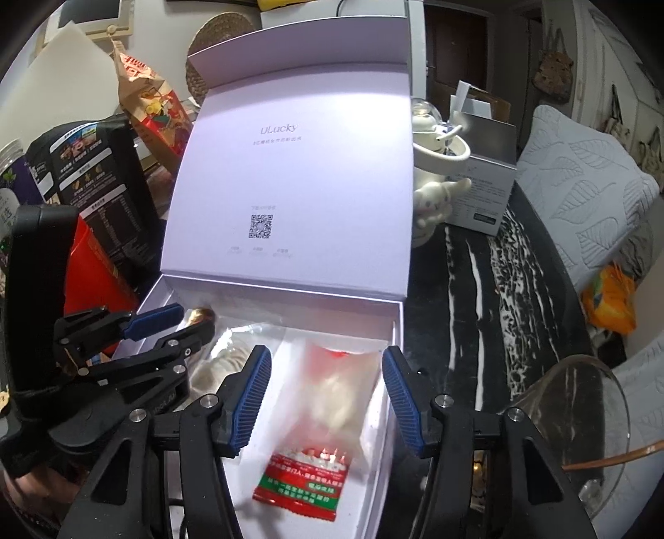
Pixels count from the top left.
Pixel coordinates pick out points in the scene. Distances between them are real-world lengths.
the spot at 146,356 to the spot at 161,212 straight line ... 23.1 cm
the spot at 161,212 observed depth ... 26.7 cm
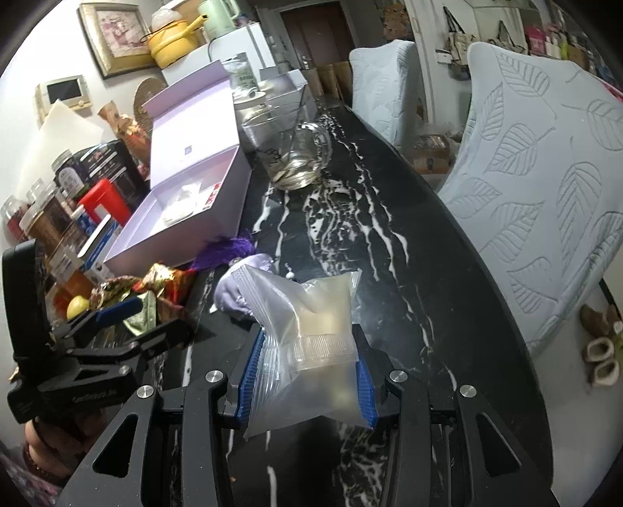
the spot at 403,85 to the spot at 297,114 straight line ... 41.4 cm
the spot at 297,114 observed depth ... 24.7 cm
